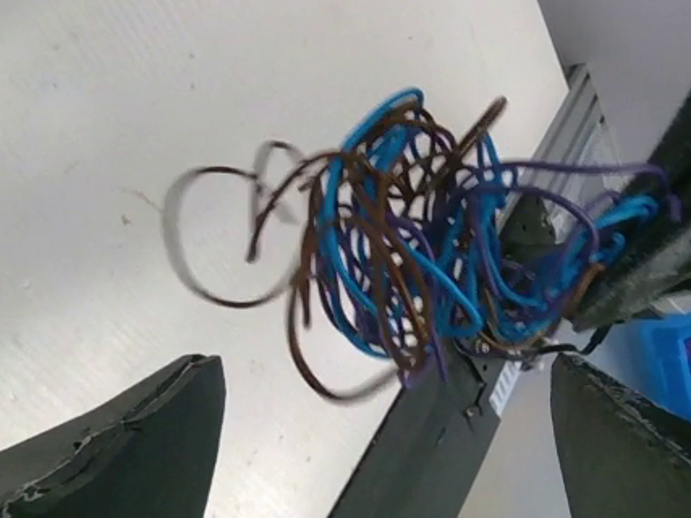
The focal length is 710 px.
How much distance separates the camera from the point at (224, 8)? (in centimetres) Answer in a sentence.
The point at (224, 8) appears at a camera distance of 41.5 cm.
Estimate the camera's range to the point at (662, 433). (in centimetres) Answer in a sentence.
The camera is separated from the point at (662, 433) by 9.3 cm.
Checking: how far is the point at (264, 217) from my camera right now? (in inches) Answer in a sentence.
Looking through the camera, the point at (264, 217) is about 17.0 in away.
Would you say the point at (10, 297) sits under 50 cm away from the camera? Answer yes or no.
Yes
